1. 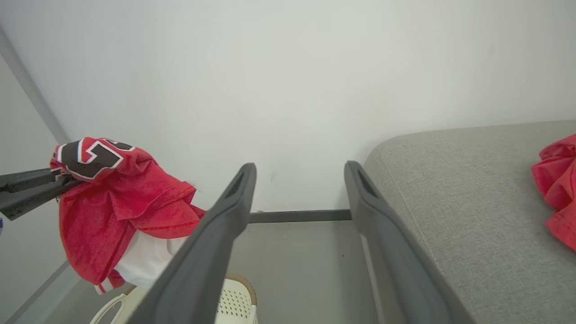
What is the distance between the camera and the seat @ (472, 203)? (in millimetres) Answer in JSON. {"estimate_mm": 262}
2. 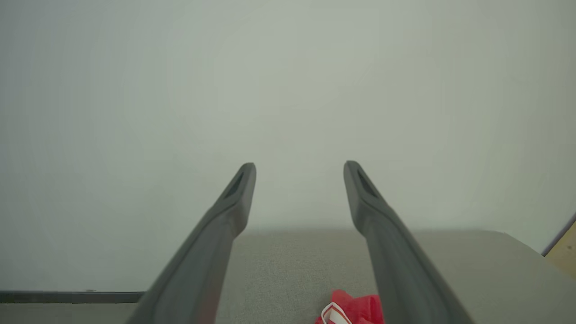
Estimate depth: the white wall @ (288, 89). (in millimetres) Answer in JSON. {"estimate_mm": 408}
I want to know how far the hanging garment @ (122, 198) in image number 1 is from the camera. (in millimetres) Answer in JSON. {"estimate_mm": 231}
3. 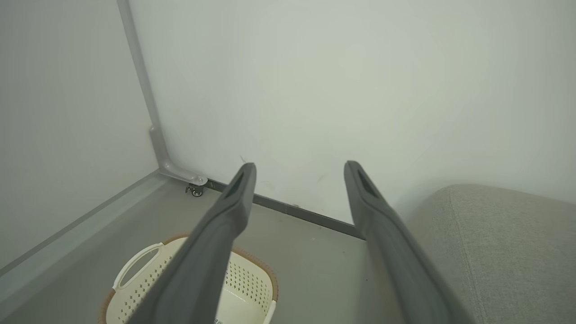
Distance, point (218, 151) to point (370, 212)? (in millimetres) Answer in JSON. {"estimate_mm": 689}
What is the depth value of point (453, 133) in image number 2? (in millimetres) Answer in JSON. {"estimate_mm": 534}
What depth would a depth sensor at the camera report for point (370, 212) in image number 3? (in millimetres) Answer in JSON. {"estimate_mm": 82}
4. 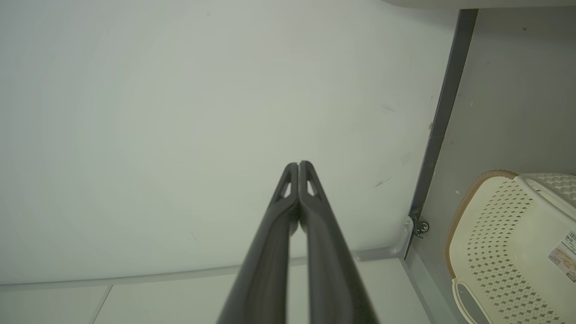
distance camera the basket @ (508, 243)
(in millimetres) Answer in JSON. {"estimate_mm": 436}
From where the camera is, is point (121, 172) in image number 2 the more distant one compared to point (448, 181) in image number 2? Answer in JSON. {"estimate": false}
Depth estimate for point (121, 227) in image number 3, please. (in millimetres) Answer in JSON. {"estimate_mm": 667}
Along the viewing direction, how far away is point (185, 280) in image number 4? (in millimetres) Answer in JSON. {"estimate_mm": 810}
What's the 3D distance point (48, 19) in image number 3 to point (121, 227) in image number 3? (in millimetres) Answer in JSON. {"estimate_mm": 557}
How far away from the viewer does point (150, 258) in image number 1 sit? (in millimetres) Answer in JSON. {"estimate_mm": 265}
